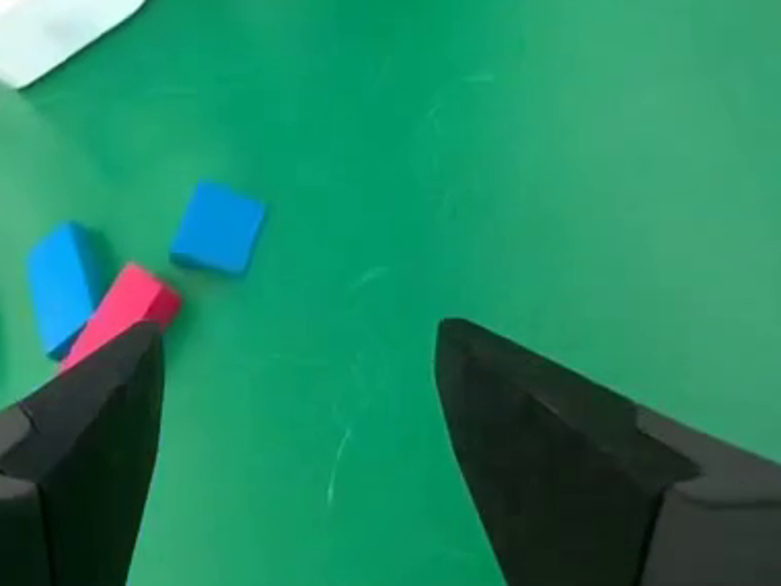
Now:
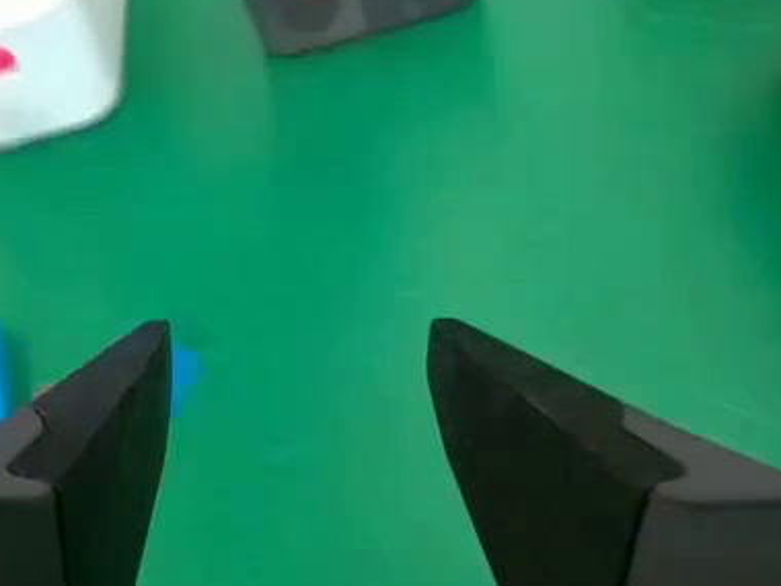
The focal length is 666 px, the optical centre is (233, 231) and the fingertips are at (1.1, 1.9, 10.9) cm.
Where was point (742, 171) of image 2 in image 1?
out of view
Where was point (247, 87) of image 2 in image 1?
out of view
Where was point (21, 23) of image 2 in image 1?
out of view
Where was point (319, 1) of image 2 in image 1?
out of view
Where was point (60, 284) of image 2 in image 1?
[132, 172]
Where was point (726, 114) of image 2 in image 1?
out of view
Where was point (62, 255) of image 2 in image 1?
[130, 144]
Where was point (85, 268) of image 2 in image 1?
[152, 150]
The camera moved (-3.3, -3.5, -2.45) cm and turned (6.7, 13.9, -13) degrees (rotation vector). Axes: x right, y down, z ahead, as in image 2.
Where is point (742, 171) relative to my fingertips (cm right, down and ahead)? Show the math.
Match in image 1: out of view, so can't triangulate
Depth by eye: about 24.1 cm
Right of the camera: about 18.7 cm
Down from the camera: about -2.2 cm
Offset = (right, down, depth) - fingertips = (18.7, -2.2, 24.1) - (1.1, 1.9, 10.9) = (17.6, -4.1, 13.2) cm
Between the fingers? no
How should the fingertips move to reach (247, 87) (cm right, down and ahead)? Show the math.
Match in image 1: out of view, so can't triangulate
Depth by eye: about 35.4 cm
Right of the camera = (x - centre x) * depth / focal length = (247 - 233) * 35.4 / 666 = 0.7 cm
Down from the camera = (y - centre y) * depth / focal length = (87 - 231) * 35.4 / 666 = -7.7 cm
Offset = (right, down, depth) - fingertips = (0.7, -7.7, 35.4) - (1.1, 1.9, 10.9) = (-0.4, -9.6, 24.5) cm
Between the fingers? no
